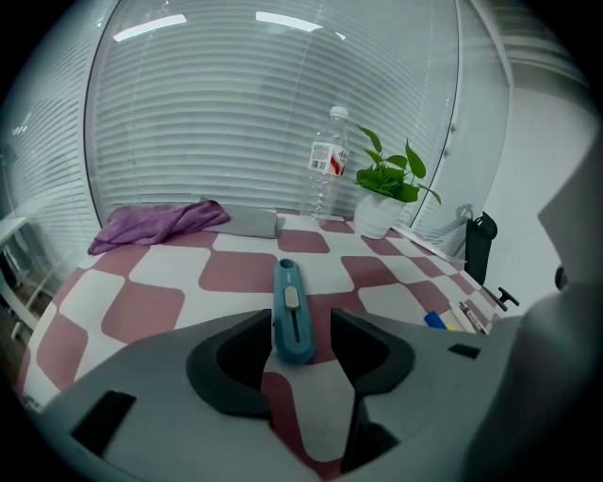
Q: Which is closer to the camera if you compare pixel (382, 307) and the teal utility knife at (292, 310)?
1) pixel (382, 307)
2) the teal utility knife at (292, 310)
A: 2
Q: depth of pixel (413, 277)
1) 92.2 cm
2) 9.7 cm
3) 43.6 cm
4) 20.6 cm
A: 4
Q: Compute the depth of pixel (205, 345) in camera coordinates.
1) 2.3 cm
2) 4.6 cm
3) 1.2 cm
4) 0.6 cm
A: 2
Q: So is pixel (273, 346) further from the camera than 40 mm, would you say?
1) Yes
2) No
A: 1
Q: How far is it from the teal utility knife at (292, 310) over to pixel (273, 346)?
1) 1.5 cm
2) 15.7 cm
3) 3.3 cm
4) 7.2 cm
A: 3
